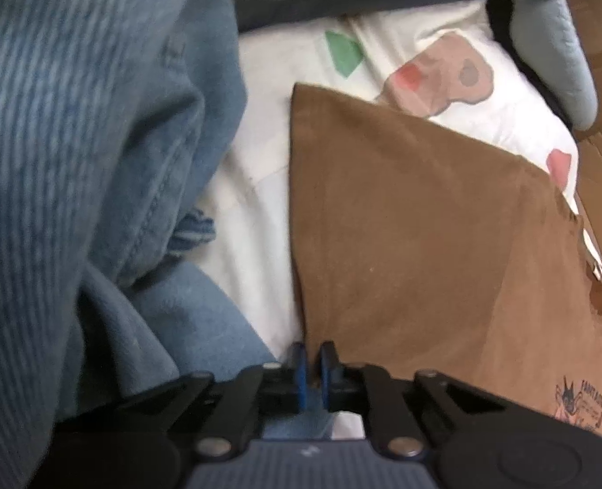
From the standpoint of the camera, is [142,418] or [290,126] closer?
[142,418]

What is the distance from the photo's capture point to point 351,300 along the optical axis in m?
0.176

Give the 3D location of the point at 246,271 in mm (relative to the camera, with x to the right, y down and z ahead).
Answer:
(-29, 14, 172)

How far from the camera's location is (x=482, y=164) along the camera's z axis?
0.774 feet

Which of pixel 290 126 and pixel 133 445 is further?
pixel 290 126

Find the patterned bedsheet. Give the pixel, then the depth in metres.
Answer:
(251, 210), 0.181 metres

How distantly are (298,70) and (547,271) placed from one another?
30.3 cm

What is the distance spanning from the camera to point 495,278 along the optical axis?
214 millimetres

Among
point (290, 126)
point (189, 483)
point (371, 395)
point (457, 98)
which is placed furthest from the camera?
point (457, 98)

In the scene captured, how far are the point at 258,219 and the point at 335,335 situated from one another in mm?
76

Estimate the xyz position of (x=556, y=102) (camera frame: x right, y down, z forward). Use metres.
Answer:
(0.332, -0.196, 0.300)

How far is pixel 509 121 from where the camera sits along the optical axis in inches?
10.36

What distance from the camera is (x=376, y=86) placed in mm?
237

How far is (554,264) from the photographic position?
277 millimetres

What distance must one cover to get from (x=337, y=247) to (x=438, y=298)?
0.246 ft

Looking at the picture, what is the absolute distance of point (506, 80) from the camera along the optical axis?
0.880 ft

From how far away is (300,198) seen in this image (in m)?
0.185

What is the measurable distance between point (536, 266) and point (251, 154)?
0.274m
